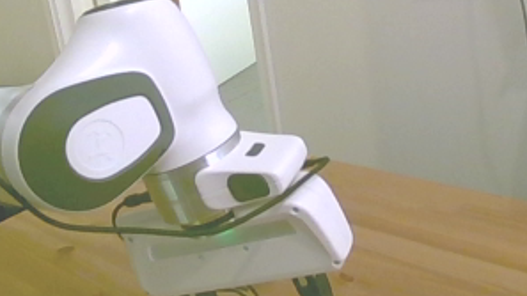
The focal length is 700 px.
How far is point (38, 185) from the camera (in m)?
0.452
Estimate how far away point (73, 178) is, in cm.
45.4
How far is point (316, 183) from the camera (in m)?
0.547
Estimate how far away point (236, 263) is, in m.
0.571
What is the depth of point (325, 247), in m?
0.536
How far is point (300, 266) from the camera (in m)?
0.551
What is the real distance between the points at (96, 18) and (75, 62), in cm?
4.0
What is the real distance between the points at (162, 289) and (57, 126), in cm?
22.7
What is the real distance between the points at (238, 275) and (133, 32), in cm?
22.0
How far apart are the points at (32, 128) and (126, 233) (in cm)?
18.6
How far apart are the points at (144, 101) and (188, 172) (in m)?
0.074
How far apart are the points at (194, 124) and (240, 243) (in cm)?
11.0
